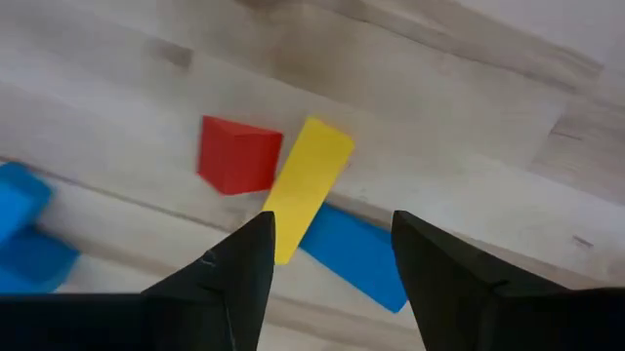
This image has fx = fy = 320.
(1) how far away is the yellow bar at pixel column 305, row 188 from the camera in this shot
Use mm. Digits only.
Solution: 148
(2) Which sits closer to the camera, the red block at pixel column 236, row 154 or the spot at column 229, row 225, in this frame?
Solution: red block at pixel column 236, row 154
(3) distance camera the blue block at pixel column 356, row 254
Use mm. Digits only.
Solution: 166
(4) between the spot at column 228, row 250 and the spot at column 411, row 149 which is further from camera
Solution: spot at column 411, row 149
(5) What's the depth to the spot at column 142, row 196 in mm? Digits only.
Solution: 168
